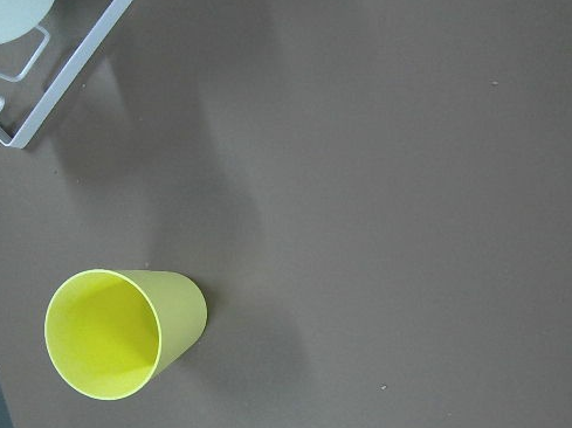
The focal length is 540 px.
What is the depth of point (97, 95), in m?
0.395
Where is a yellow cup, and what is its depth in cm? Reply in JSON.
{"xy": [118, 331], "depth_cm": 37.4}
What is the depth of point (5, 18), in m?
0.299
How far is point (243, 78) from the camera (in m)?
0.370
